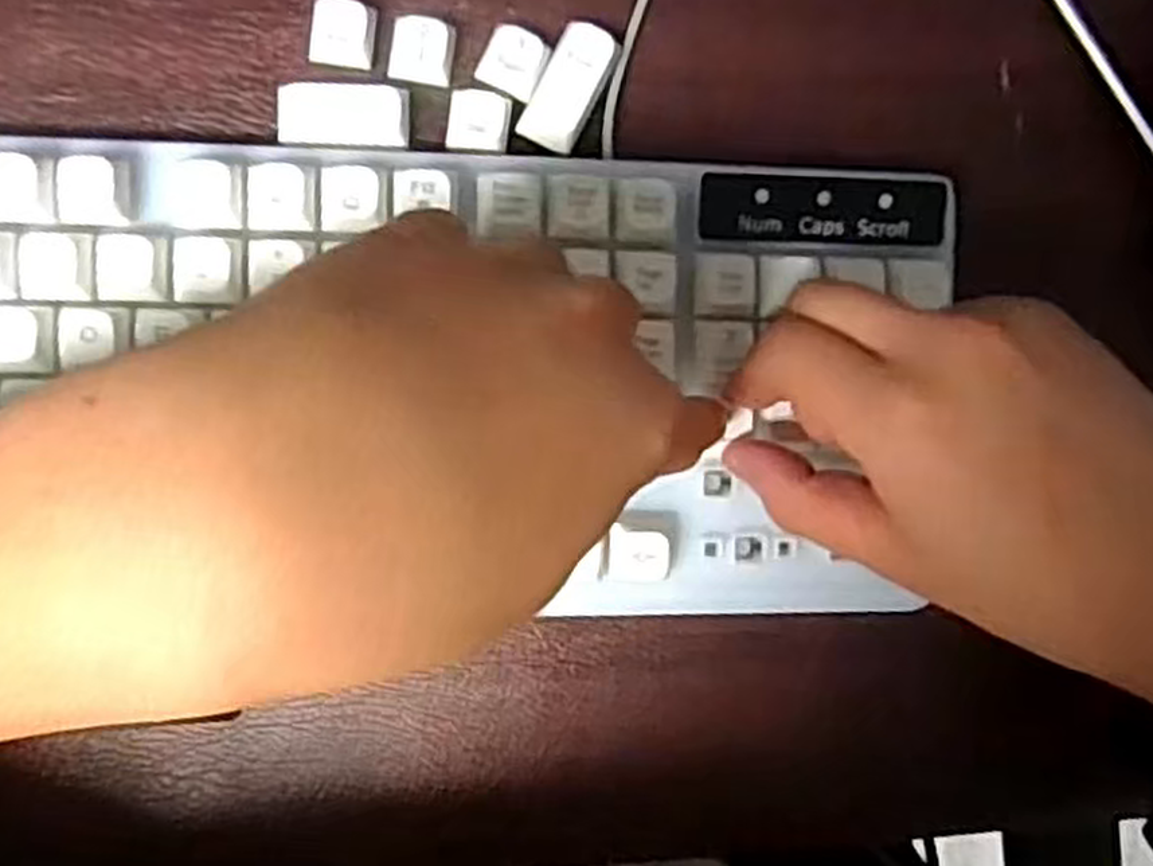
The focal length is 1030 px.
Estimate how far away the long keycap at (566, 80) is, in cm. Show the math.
Edge pixels: (600, 27), (539, 146)
Physical size ≈ 3.9 cm
Apparent size = √((600 − 539)² + (146 − 27)²) = 134 px
Depth = focal length × physical size ÷ apparent size = 1030 × 3.9 ÷ 134 = 30.0 cm
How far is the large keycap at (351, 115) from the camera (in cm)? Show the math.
Edge pixels: (277, 113), (409, 116)
Physical size ≈ 3.7 cm
Apparent size = √((409 − 277)² + (116 − 113)²) = 132 px
Depth = focal length × physical size ÷ apparent size = 1030 × 3.7 ÷ 132 = 28.9 cm
